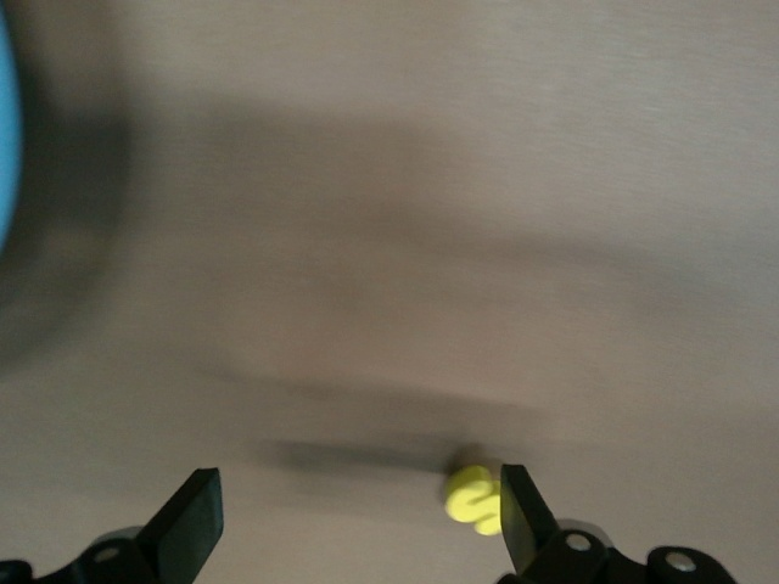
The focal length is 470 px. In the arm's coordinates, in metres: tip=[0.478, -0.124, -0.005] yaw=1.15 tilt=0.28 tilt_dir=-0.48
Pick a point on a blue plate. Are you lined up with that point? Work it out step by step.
Blue plate: pixel (12, 181)
Where the gripper would land: (364, 469)
Error right in the image ≈ -0.077 m
Error up in the image ≈ 0.104 m
Image right, in the arm's axes = (cos(yaw), sin(yaw)) = (cos(1.15), sin(1.15)) = (0.408, 0.913)
Image up, in the arm's axes = (-sin(yaw), cos(yaw)) = (-0.913, 0.408)
Move = error right × image right + error up × image up = -0.077 × (0.408, 0.913) + 0.104 × (-0.913, 0.408) = (-0.126, -0.028) m
Target = tip + move = (0.478, -0.124) + (-0.126, -0.028) = (0.352, -0.152) m
Length of the move = √((-0.126)² + (-0.028)²) = 0.129 m
Lined up (within 0.02 m)? 0.129 ≥ 0.02, so no
